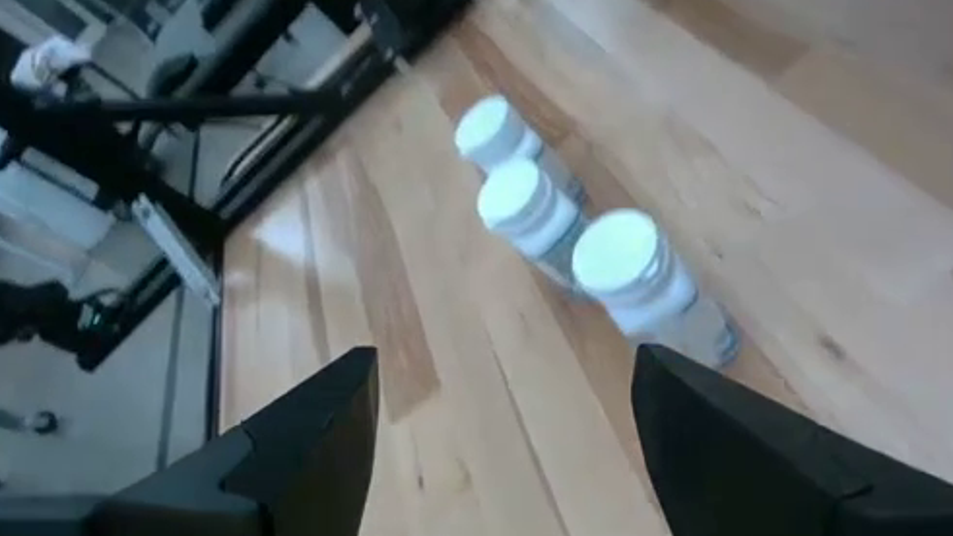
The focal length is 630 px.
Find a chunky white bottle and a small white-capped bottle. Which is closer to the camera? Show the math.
Chunky white bottle: pixel (629, 272), depth ≈ 25.4 cm
Small white-capped bottle: pixel (495, 138), depth ≈ 36.9 cm
Comparison: 25.4 < 36.9
Closer: chunky white bottle
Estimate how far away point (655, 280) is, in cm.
25.5
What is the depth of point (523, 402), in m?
0.36
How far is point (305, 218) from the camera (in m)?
0.67
